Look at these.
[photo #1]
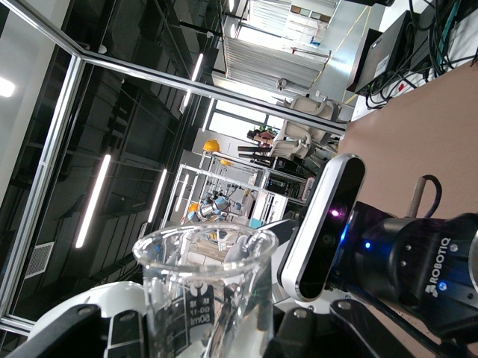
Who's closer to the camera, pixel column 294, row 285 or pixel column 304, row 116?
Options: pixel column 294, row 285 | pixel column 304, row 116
pixel column 294, row 285
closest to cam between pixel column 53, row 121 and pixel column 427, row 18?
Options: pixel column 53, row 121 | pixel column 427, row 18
pixel column 427, row 18
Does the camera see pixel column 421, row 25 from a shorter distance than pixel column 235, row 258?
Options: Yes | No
No
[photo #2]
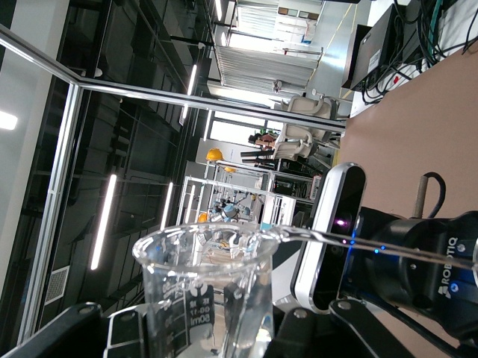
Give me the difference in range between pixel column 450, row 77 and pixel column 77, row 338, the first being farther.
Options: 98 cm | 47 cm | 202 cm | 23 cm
47 cm
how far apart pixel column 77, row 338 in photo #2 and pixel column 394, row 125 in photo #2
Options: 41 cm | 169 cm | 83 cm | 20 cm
83 cm
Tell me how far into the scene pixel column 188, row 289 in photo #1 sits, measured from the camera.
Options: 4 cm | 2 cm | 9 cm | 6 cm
9 cm
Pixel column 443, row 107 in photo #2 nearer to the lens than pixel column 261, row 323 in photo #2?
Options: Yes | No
No
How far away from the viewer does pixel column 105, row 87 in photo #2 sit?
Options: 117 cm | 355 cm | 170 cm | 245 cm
117 cm
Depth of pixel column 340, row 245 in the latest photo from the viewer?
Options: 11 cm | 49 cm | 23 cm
23 cm
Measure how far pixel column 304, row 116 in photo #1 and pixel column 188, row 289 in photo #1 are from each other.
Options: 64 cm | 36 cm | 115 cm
115 cm
